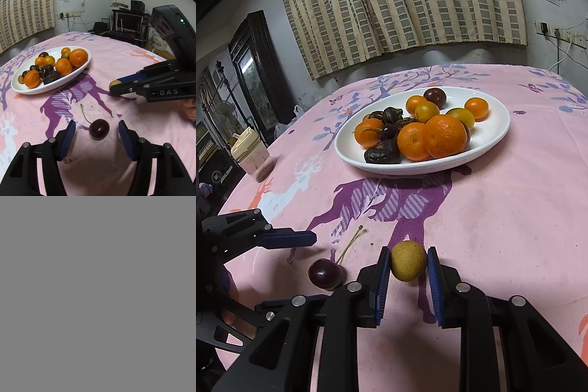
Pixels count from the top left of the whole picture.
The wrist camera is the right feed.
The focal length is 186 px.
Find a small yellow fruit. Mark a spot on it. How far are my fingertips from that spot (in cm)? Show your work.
Where the fingertips would meet: at (410, 256), depth ~ 12.9 cm
Small yellow fruit: at (408, 260), depth ~ 11.0 cm
Ahead = object depth - fingertip depth = 11.0 - 12.9 = -1.9 cm
Right of the fingertips ~ -0.2 cm
Down from the fingertips ~ -0.3 cm
Distance = sqrt(ahead**2 + right**2 + down**2) = sqrt((-1.9)**2 + (-0.2)**2 + (-0.3)**2) = 1.9 cm
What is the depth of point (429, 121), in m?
0.162
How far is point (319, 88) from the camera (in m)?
1.156
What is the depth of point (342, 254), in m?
0.167
